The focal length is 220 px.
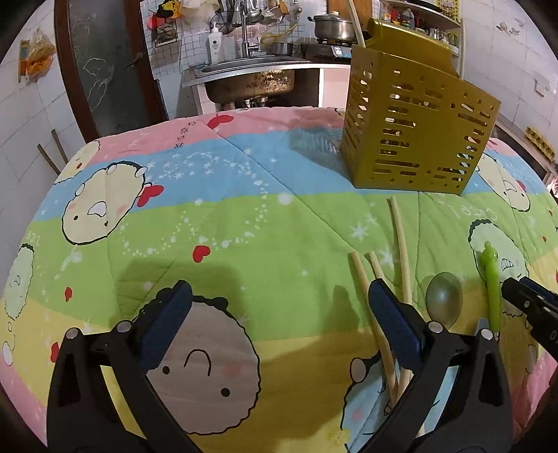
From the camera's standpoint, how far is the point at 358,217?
0.562 feet

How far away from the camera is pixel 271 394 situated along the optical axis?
0.301ft

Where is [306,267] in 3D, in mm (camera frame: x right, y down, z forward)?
(19, 31, 144)

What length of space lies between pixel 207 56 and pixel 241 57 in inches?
8.56

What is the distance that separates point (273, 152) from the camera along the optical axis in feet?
0.746

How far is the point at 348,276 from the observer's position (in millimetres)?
138

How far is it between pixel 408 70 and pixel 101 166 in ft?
1.316

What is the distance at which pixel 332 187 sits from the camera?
0.193m

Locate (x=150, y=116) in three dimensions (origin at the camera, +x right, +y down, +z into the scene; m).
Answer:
(-0.866, -0.709, 1.131)

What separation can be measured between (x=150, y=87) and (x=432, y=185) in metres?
1.509

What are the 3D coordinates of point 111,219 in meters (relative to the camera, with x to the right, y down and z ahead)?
(-0.177, -0.002, 0.176)

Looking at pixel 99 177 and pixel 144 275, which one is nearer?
pixel 144 275

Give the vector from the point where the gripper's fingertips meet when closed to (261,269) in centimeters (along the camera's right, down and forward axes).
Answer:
(-1.2, -0.2, 1.3)

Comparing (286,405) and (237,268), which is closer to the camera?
(286,405)

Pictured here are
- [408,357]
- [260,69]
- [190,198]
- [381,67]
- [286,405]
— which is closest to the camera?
[408,357]

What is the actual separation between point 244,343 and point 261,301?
0.096 feet

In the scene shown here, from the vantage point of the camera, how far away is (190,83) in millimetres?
658

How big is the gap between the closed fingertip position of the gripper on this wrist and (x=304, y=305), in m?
0.024

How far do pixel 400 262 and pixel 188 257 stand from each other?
160 millimetres

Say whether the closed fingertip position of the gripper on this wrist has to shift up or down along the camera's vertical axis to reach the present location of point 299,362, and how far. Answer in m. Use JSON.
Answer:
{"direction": "down", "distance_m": 0.046}

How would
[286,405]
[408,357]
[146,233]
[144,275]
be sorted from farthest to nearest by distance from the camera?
[146,233], [144,275], [286,405], [408,357]

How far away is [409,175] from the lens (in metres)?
0.182

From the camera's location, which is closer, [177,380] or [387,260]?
[177,380]

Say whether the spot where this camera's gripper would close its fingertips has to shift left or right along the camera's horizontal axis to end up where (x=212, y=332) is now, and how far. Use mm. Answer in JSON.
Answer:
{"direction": "left", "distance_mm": 41}

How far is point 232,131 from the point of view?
26.5 centimetres

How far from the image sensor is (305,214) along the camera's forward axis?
17.3 cm
